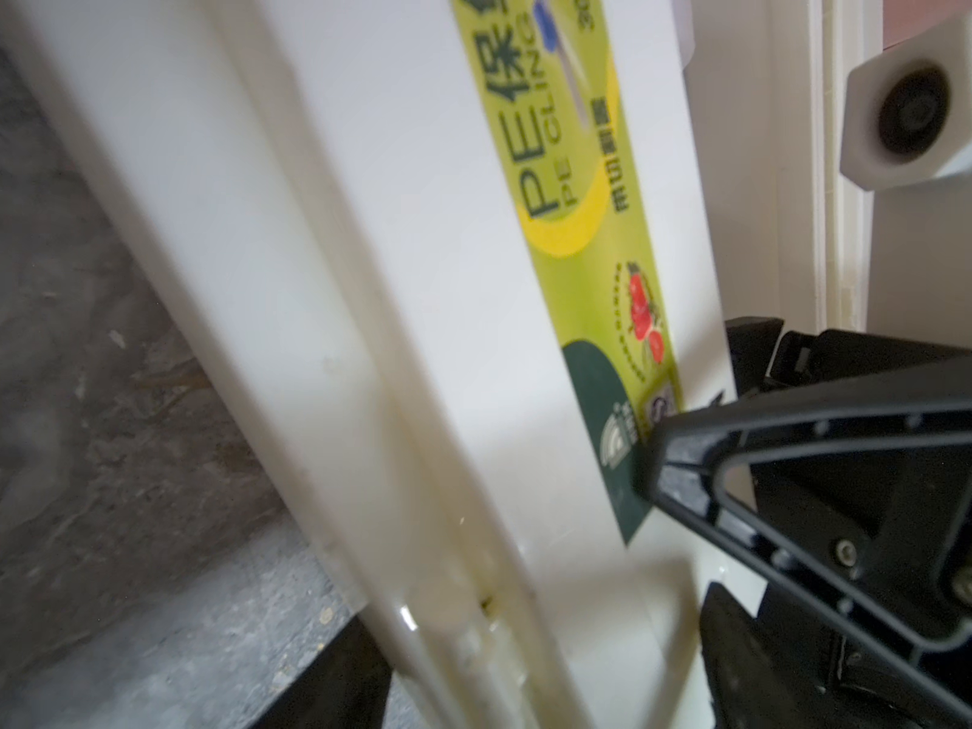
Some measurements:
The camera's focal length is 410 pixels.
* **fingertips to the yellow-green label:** 0.001 metres to the left, 0.101 metres up, 0.011 metres forward.
